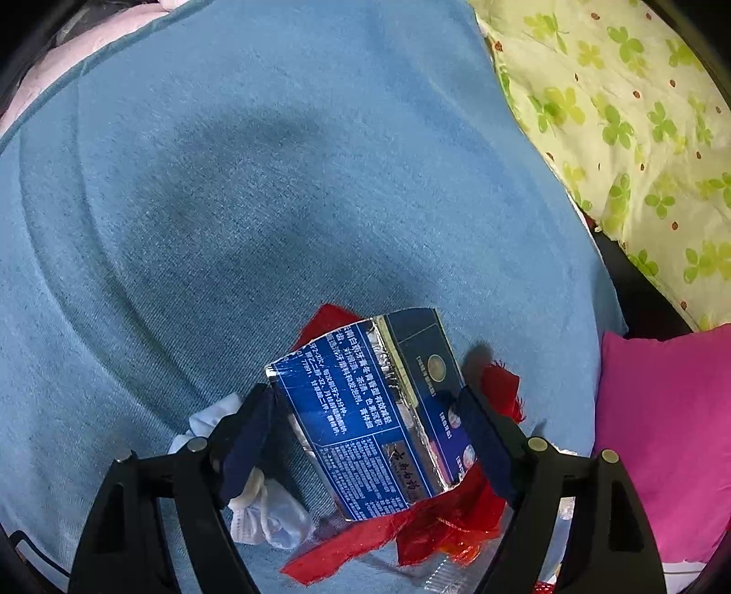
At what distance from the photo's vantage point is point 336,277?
132 millimetres

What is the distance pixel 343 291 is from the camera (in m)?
0.13

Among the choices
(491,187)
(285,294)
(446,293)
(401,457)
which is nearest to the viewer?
(401,457)

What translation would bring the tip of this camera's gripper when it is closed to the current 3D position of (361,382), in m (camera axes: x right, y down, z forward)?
(-0.001, -0.011, -0.034)

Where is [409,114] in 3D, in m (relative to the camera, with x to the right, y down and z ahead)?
(0.033, -0.152, 0.173)

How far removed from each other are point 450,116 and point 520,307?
0.17 m

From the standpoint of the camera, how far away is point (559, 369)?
0.713ft

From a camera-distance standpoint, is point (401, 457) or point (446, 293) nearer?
point (401, 457)

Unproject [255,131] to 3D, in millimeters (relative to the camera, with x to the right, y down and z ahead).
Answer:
(-60, -99, 121)

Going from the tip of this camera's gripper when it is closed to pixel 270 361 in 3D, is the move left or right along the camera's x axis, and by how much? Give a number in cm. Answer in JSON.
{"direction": "left", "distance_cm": 4.0}

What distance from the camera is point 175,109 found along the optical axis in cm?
9.9

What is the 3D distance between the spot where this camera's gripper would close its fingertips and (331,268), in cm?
5.8

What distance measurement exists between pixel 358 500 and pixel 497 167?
273 mm

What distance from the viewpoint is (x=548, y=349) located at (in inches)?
8.23

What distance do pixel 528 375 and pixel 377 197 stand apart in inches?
6.76

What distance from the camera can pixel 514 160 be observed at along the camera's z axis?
23.4 cm

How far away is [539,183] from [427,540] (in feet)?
1.17

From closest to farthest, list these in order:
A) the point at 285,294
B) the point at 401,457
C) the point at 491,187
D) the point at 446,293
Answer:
the point at 401,457
the point at 285,294
the point at 446,293
the point at 491,187

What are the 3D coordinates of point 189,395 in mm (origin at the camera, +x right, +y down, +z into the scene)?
(-72, 34, 96)

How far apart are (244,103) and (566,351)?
1.100 feet

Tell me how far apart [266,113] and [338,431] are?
169 millimetres

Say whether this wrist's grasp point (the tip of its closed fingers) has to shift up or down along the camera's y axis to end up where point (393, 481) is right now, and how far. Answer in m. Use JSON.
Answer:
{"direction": "down", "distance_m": 0.031}

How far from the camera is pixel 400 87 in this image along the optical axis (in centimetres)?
17.3

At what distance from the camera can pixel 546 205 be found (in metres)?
0.25

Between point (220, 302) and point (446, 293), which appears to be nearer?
point (220, 302)

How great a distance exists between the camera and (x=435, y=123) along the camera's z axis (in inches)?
7.25

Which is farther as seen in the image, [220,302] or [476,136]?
[476,136]
